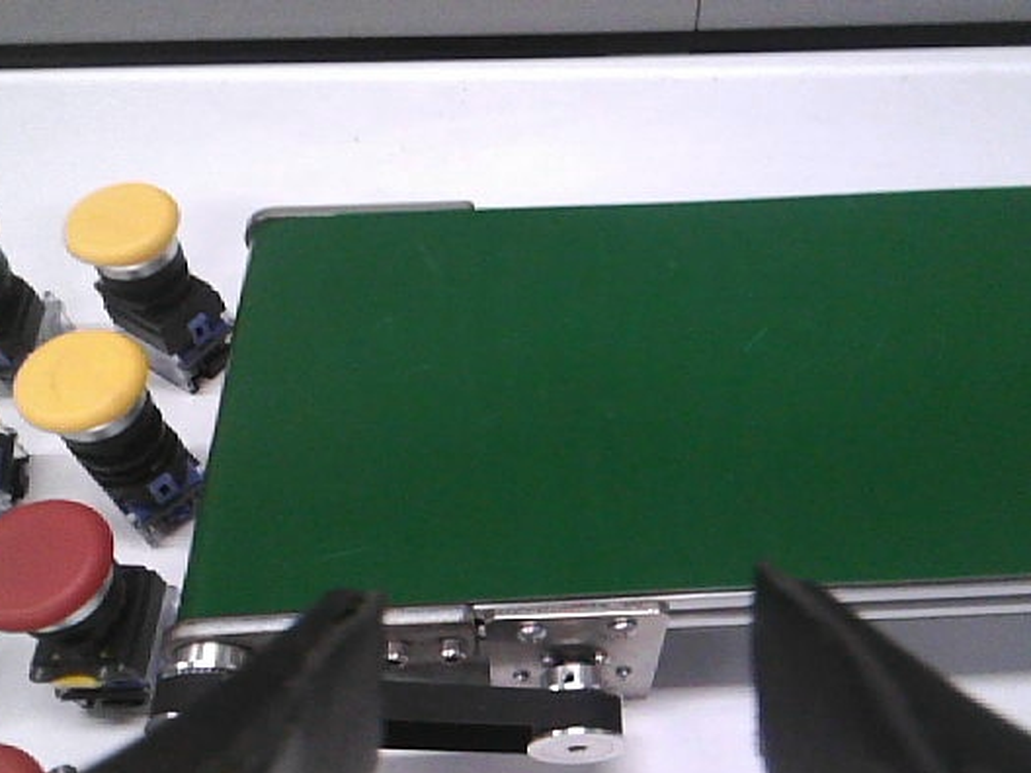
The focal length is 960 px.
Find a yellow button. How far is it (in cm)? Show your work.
Pixel: (123, 225)
Endpoints: (67, 225), (176, 225)
Apparent size = 176 - 67 = 109 px
Physical size ≈ 3.7 cm
Distance from the camera = focal length * physical size / apparent size = 960 * 3.7 / 109 = 32.6 cm
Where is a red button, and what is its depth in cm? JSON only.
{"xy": [41, 561], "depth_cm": 25.4}
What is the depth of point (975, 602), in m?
0.264
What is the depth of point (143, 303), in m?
0.344
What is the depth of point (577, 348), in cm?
30.0
